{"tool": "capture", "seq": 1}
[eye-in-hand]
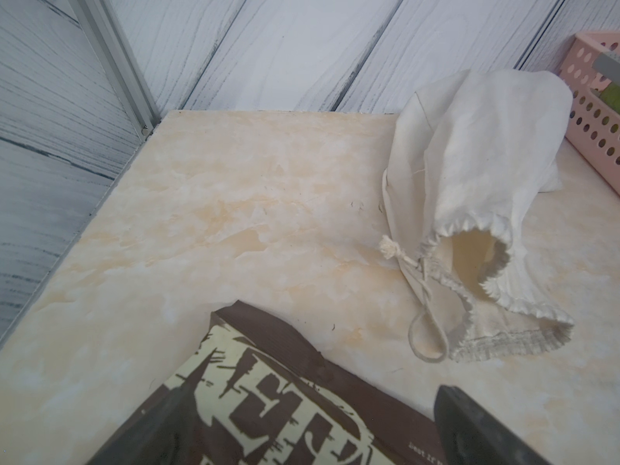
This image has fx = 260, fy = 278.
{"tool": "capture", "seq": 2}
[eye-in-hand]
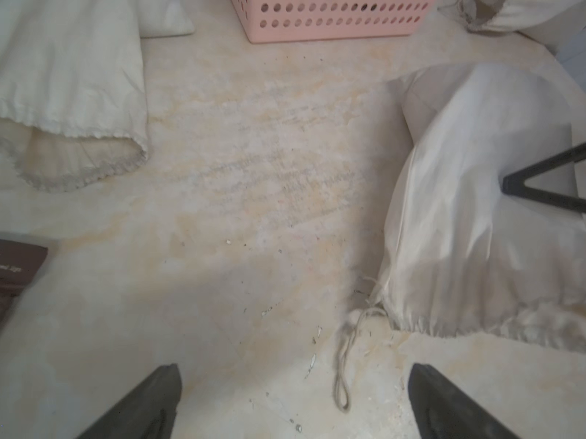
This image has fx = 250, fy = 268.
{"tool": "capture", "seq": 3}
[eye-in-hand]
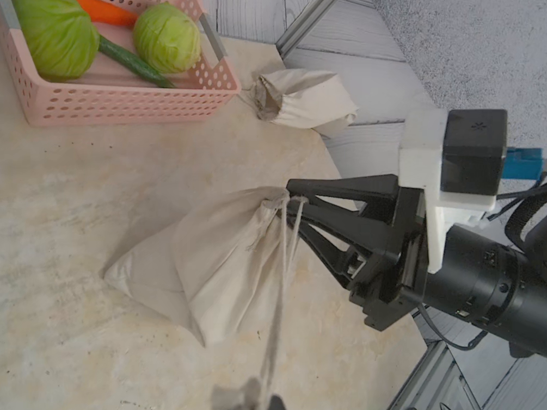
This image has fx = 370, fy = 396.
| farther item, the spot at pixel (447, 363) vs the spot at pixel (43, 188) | the spot at pixel (447, 363) |
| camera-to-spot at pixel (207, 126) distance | 58 cm |
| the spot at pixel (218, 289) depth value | 29 cm |
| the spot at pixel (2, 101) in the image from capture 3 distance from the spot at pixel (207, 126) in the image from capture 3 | 28 cm |
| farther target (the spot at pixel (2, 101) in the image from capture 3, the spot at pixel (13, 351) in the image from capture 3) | the spot at pixel (2, 101) in the image from capture 3 |
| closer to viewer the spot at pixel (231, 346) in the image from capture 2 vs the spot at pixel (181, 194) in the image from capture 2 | the spot at pixel (231, 346) in the image from capture 2 |
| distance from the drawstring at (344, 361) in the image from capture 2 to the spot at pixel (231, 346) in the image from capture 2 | 9 cm |
